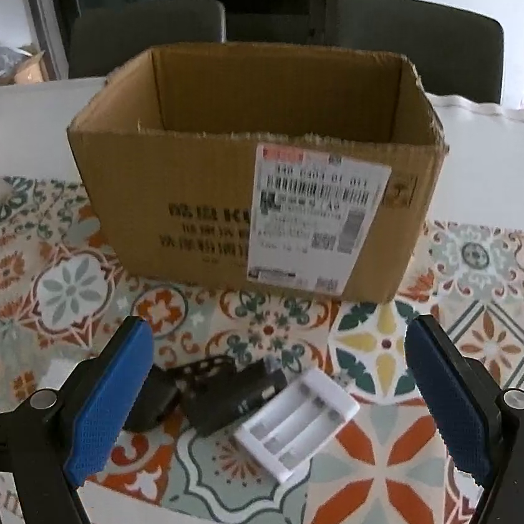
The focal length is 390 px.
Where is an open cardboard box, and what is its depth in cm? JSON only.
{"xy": [211, 194], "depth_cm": 24.0}
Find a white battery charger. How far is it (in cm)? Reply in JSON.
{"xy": [295, 422], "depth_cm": 23.4}
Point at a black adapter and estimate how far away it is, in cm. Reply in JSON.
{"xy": [230, 394], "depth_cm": 23.0}
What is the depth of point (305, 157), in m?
0.210
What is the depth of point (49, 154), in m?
0.478
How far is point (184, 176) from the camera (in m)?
0.231
